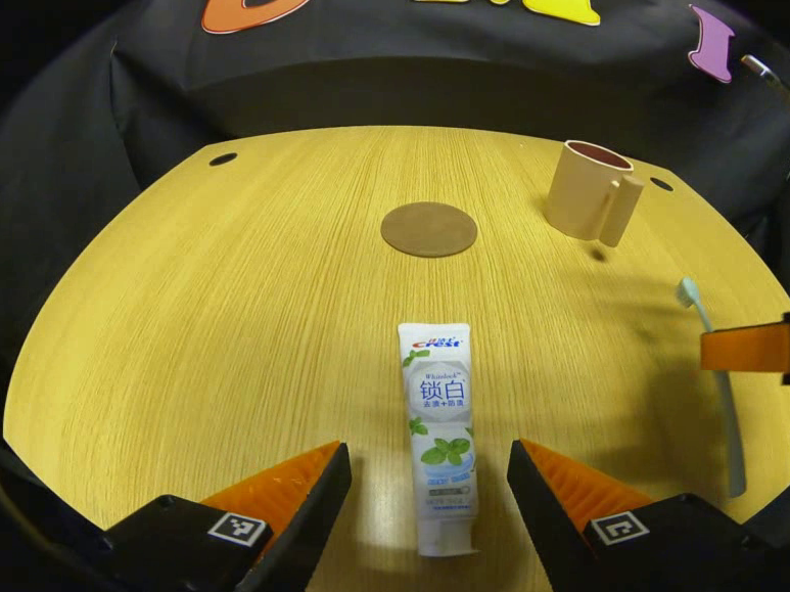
Range to the white toothpaste tube? No need to be exact.
Approx. 154 millimeters.

I want to know how far the cup at (593, 190) is from the white toothpaste tube at (439, 436). No need to be exact.
Approx. 269 millimeters.

Which is at less depth: the coaster or the wooden table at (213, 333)?
The wooden table.

Hey, how wide's the white toothpaste tube? No need to be exact.
Approx. 31 millimeters.

